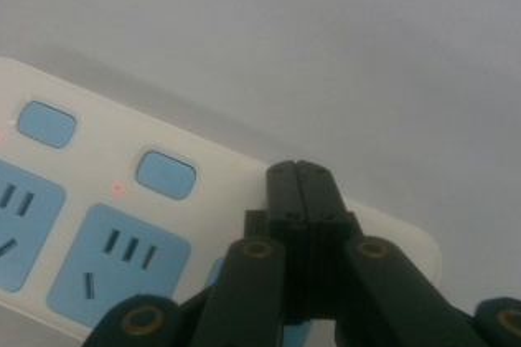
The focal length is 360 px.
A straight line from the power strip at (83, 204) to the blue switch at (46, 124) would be 0.028 m long.
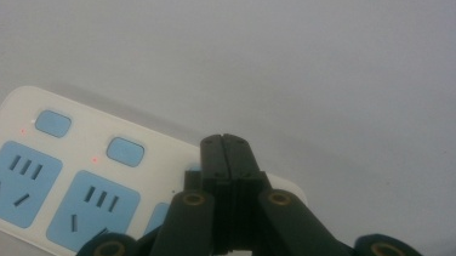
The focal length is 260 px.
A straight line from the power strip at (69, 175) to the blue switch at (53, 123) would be 0.030 m long.
